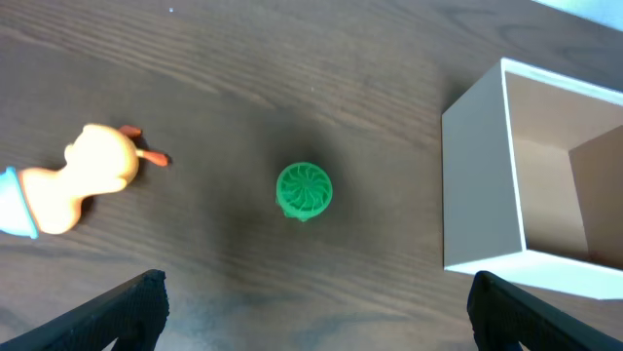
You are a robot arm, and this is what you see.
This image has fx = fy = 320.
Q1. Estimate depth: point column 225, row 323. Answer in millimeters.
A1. 257 mm.

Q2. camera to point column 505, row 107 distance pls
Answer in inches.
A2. 11 in.

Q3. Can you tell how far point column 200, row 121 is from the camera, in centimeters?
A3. 32 cm.

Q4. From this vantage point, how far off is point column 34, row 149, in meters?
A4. 0.28 m.

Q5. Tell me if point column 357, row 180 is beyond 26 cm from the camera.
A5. Yep.

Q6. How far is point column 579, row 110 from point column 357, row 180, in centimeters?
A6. 25 cm.

